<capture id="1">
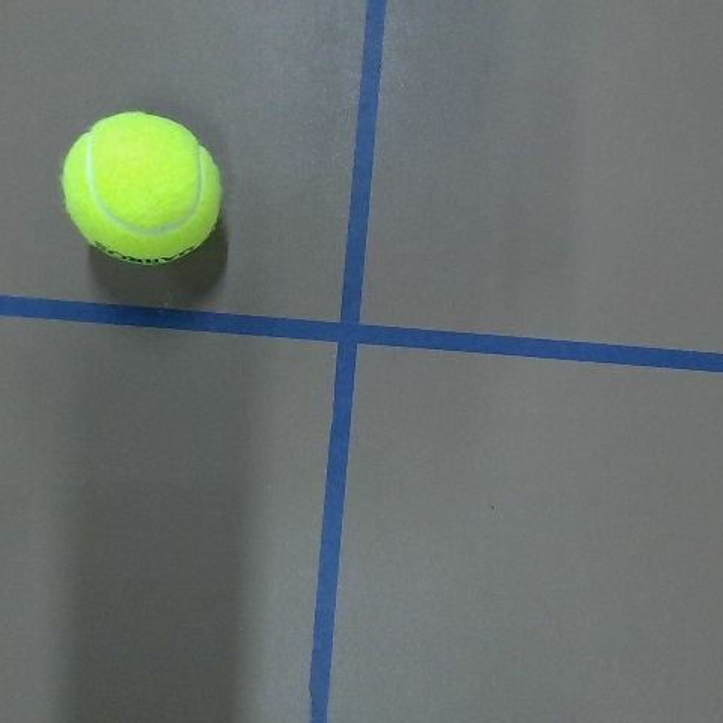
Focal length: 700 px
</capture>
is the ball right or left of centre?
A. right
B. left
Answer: B
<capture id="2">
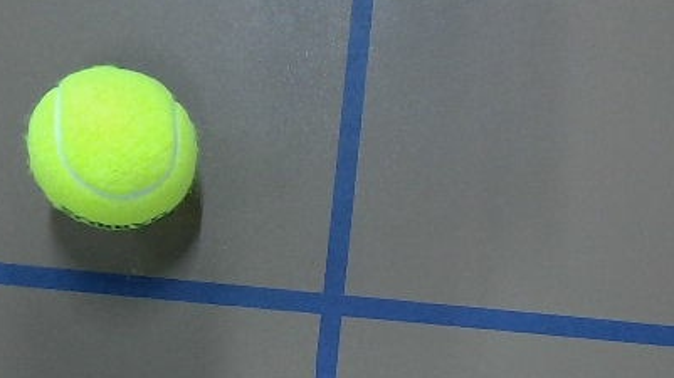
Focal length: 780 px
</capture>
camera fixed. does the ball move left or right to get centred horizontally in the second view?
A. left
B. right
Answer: B
